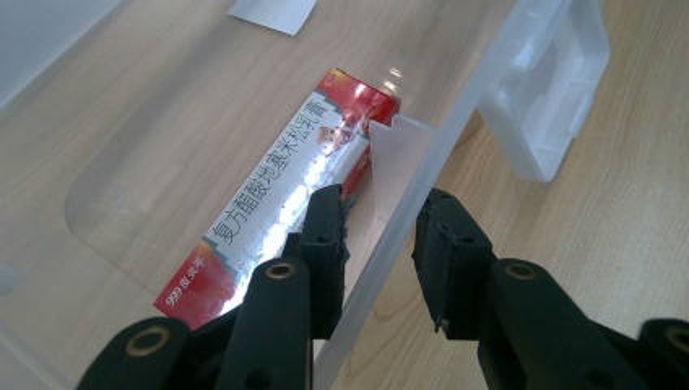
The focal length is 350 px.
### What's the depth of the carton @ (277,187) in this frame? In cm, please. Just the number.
15.7

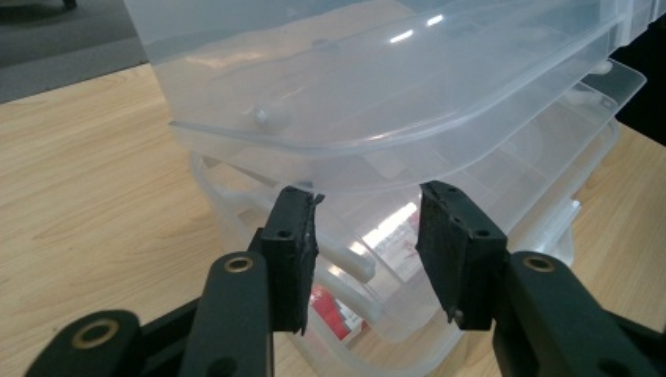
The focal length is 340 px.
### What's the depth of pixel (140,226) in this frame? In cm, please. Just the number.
28.5

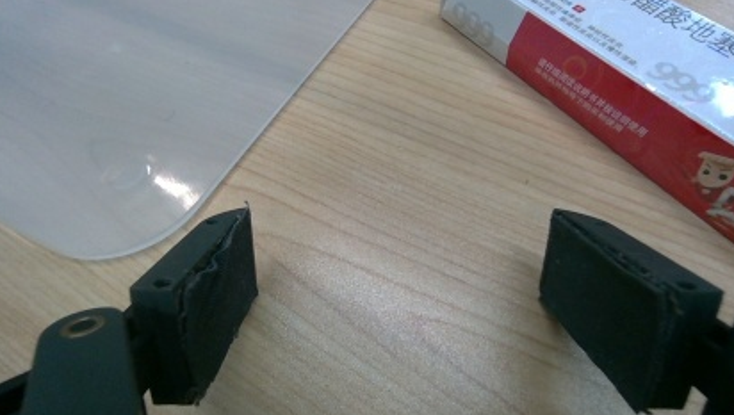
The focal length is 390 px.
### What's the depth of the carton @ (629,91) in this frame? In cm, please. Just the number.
11.3

